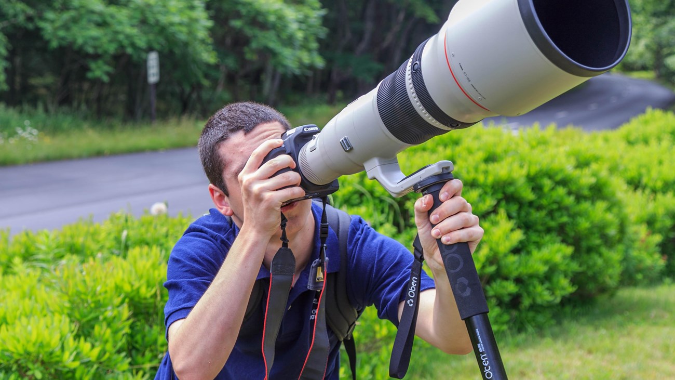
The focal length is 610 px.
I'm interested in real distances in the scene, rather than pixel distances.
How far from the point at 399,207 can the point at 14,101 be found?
17088 mm

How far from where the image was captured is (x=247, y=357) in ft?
6.23

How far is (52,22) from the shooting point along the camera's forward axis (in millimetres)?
15227

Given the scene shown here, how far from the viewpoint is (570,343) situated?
393 cm

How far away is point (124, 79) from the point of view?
1928 cm

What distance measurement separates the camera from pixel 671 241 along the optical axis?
575 centimetres

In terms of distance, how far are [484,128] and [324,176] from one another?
363 centimetres

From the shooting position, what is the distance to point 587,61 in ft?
4.02

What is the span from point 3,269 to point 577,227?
3.44 metres

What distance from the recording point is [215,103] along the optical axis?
69.3ft

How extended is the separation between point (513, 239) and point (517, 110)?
8.32 ft

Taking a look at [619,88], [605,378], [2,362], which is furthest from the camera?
[619,88]

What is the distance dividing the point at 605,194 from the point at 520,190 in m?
0.87

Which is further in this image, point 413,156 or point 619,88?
point 619,88

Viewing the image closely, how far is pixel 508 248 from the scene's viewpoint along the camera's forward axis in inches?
147

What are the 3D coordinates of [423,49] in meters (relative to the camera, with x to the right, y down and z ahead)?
(0.20, -0.33, 1.46)

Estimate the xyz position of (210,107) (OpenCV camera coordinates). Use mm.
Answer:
(-4318, -2790, 20906)

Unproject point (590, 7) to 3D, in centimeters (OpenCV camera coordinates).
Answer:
(52, -38, 127)

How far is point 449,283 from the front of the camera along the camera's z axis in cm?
151

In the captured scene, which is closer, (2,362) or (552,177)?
(2,362)

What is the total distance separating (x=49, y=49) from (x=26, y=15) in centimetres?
109

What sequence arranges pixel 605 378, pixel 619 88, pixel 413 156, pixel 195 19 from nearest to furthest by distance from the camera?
pixel 605 378 → pixel 413 156 → pixel 195 19 → pixel 619 88

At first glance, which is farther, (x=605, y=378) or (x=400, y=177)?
(x=605, y=378)
